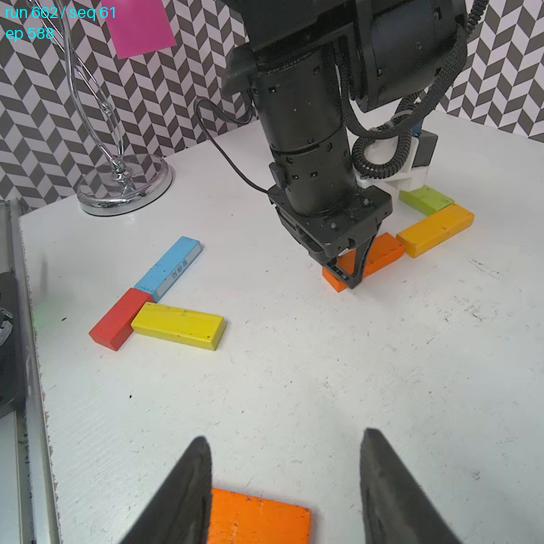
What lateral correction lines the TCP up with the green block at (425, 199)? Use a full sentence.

With respect to the gripper tips, the lateral displacement of the green block at (425, 199) is 19.5 cm right.

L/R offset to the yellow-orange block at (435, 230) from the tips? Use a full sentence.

The lateral move that lines the hand up with the yellow-orange block at (435, 230) is 18.3 cm right.

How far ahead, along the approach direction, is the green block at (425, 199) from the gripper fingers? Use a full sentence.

Ignoring sideways offset, the green block at (425, 199) is ahead of the fingertips along the gripper's pointing direction by 32.6 cm.

